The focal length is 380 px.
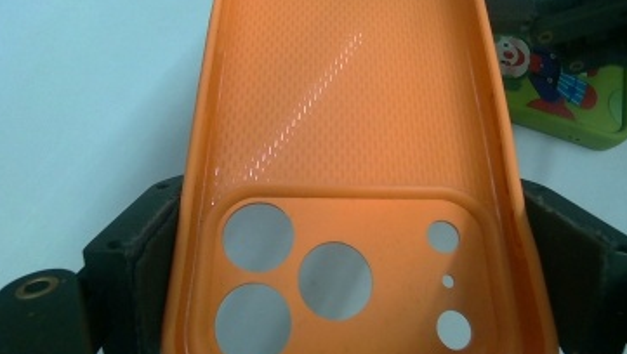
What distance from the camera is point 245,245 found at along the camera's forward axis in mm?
179

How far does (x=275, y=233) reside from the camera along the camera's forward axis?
18.1 cm

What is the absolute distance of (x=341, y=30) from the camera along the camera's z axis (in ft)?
0.315

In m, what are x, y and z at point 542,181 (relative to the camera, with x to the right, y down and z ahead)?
(0.123, 0.002, 0.202)

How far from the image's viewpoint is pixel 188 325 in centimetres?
6.9

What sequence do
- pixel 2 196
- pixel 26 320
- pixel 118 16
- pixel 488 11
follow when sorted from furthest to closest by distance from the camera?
pixel 118 16 → pixel 2 196 → pixel 488 11 → pixel 26 320

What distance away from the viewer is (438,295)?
0.072 meters

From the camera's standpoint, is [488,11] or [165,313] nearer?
[165,313]

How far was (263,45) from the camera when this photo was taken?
0.094 meters

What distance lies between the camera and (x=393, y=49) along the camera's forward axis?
3.70 inches

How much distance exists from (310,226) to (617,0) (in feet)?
0.449

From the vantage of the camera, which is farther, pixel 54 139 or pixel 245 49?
pixel 54 139

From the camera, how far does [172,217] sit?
0.072 metres

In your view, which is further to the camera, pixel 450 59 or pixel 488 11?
pixel 488 11

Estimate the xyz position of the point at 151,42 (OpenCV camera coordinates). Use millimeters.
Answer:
(-95, -79, 217)

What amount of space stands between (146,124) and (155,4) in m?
0.084

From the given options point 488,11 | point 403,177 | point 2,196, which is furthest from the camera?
point 2,196

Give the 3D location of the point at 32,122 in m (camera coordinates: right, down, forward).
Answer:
(-0.148, -0.029, 0.195)

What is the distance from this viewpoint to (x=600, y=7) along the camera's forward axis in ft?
0.431

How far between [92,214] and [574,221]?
0.190m

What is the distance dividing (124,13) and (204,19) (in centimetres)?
4.9

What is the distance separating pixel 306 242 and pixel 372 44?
53 millimetres
